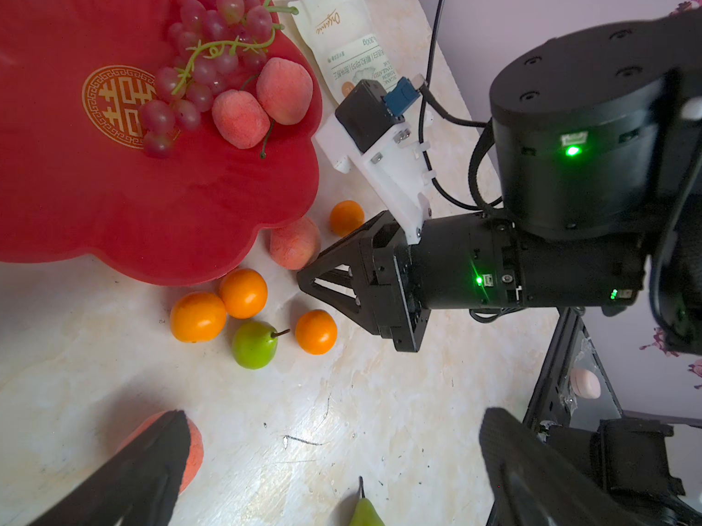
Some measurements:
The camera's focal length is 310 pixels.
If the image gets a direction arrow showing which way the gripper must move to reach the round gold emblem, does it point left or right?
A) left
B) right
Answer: A) left
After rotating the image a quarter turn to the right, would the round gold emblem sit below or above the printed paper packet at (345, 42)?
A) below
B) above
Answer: B) above
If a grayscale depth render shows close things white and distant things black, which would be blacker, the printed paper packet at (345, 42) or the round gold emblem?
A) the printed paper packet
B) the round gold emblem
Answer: A) the printed paper packet
